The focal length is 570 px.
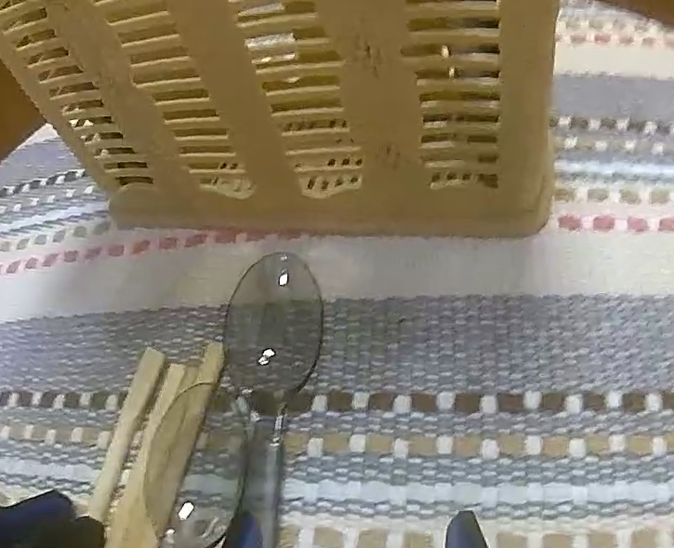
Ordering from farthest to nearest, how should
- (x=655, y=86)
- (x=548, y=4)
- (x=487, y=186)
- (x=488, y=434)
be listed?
(x=655, y=86)
(x=487, y=186)
(x=488, y=434)
(x=548, y=4)

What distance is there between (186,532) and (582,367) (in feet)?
0.44

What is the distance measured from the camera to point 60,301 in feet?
0.75

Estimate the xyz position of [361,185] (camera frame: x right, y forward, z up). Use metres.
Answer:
(0.008, 0.194, 0.030)

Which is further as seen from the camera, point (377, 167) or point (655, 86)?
point (655, 86)

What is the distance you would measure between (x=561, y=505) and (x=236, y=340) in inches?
4.69

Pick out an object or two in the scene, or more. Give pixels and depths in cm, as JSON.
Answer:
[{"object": "chopsticks", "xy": [147, 459], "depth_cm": 17.6}]

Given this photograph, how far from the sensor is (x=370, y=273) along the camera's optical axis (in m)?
0.20

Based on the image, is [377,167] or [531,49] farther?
[377,167]

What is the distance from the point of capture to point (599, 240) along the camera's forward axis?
0.19m

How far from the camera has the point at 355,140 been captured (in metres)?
0.18

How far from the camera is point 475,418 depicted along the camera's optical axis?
6.39 inches

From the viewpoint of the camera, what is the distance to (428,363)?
0.578 ft

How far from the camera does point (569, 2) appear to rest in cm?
28.4

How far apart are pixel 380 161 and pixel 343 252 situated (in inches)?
1.59

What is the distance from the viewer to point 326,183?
0.20m

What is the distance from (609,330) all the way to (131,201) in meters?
0.19

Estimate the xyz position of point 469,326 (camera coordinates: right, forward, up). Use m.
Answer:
(0.042, 0.181, -0.016)
